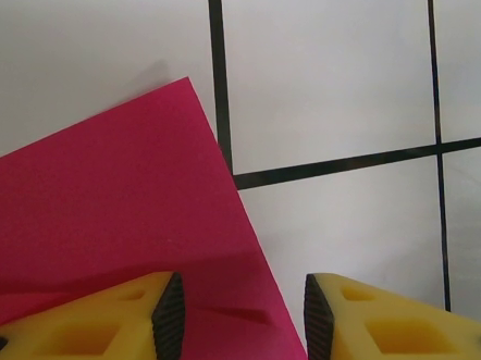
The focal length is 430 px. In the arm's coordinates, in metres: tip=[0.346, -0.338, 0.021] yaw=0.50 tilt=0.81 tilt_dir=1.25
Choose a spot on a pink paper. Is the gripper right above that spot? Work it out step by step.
Pink paper: pixel (122, 197)
Spot straight below the gripper: (215, 280)
Error right in the picture ≈ -0.023 m
Error up in the picture ≈ 0.022 m
Picture right, in the arm's axes = (cos(yaw), sin(yaw)) = (cos(0.50), sin(0.50)) = (0.878, 0.479)
Picture up, in the arm's axes = (-sin(yaw), cos(yaw)) = (-0.479, 0.878)
Move = error right · picture right + error up · picture up = -0.023 · (0.878, 0.479) + 0.022 · (-0.479, 0.878) = (-0.031, 0.008) m
Target = tip + move = (0.346, -0.338) + (-0.031, 0.008) = (0.315, -0.330) m
Length of the move = √((-0.031)² + 0.008²) = 0.032 m
Lined up (within 0.02 m)? 0.032 ≥ 0.02, so no
